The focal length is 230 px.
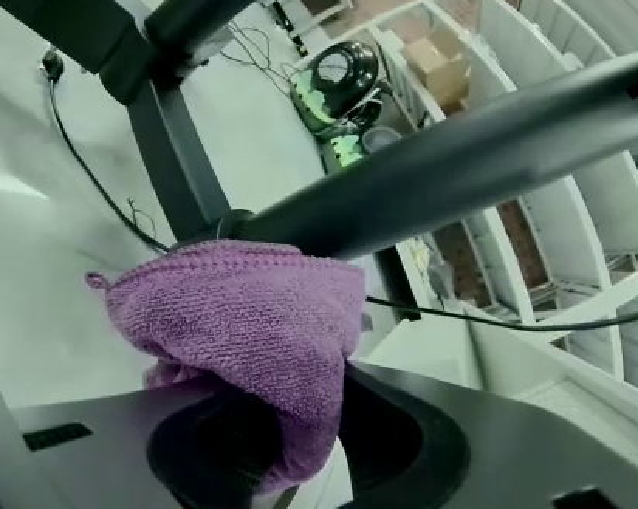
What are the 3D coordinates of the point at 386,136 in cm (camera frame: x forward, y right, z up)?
(85.8, 27.1, 46.9)

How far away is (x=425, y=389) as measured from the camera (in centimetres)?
7.1

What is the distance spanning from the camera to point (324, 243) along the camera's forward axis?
11.9 cm

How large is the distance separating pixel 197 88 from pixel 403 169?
48.0 centimetres

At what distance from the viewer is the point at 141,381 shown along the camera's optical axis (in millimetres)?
166

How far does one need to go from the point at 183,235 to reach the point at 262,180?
36.2 cm

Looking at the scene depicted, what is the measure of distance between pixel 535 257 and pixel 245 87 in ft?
6.175

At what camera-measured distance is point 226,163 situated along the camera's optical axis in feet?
1.284

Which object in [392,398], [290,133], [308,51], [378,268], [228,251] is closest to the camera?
[392,398]

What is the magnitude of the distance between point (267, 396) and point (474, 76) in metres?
1.756

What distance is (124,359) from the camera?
16.1cm

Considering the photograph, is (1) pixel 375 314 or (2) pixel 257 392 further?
(1) pixel 375 314

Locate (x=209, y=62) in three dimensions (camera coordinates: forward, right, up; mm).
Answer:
(436, -263, 461)

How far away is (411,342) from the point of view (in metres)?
0.644

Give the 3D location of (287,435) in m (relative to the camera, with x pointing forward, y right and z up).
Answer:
(0.075, -0.011, -0.067)

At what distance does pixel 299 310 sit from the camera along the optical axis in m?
0.088

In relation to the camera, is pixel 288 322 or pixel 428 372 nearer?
pixel 288 322

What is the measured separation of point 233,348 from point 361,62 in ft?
3.499

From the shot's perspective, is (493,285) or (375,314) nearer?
(375,314)

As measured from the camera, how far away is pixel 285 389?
0.248ft

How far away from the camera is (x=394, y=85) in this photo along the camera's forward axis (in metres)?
1.573

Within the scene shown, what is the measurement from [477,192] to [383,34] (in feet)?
5.598

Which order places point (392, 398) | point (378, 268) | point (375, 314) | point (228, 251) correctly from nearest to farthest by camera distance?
1. point (392, 398)
2. point (228, 251)
3. point (375, 314)
4. point (378, 268)
